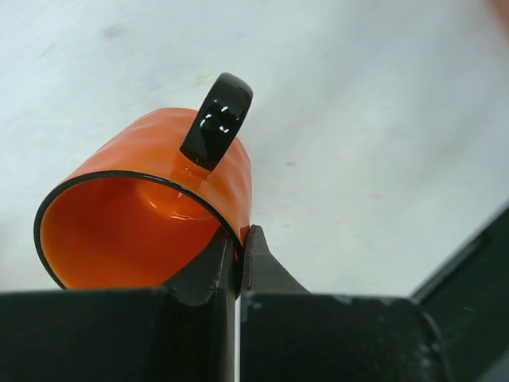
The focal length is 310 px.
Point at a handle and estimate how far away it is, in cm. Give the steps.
Pixel: (216, 125)
Opposite edges: (195, 163), (240, 79)
Size in pixels = sqrt((240 - 195)^2 + (163 - 79)^2) = 95 px
Real size ≈ 3.3 cm
Distance from the camera = focal length * real size / size in pixels = 310 * 3.3 / 95 = 10.8 cm
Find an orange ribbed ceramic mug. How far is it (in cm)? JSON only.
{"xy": [138, 210], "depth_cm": 17.7}
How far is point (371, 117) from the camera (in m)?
0.345
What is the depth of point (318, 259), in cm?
35.6
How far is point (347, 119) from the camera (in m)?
0.341
